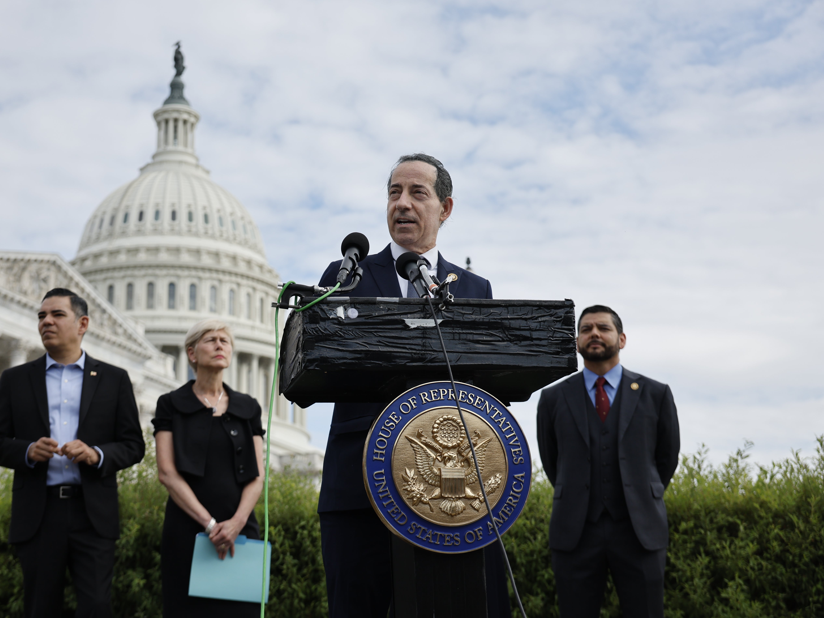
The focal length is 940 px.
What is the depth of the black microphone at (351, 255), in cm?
331.6
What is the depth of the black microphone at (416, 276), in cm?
311.1
